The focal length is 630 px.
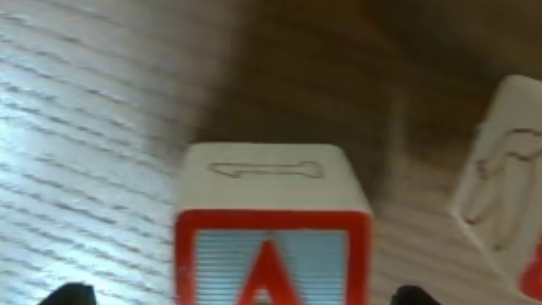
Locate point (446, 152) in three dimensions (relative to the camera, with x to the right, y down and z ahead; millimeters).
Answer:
(34, 0, 123)

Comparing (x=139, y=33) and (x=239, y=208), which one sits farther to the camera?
(x=139, y=33)

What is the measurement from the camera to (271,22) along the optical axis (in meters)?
0.113

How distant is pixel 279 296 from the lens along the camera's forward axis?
0.095m

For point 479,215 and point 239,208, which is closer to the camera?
point 239,208

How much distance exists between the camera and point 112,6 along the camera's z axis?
0.110 m

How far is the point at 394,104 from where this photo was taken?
0.391ft

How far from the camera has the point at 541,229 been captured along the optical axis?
9.5cm

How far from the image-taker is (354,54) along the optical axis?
4.55 inches

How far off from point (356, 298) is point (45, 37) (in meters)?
0.070

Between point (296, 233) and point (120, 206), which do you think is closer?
point (296, 233)

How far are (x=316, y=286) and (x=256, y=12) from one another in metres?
0.049

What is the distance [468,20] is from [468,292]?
5.6 cm

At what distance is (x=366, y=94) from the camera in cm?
11.8

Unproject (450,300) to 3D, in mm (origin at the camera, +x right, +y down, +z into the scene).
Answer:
(37, 30, 134)

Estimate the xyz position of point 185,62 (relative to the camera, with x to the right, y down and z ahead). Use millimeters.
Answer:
(-16, -17, 114)

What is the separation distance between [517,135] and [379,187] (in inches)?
1.11

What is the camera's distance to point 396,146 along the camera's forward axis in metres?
0.122

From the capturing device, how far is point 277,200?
94mm

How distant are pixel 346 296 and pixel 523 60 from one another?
5.7cm
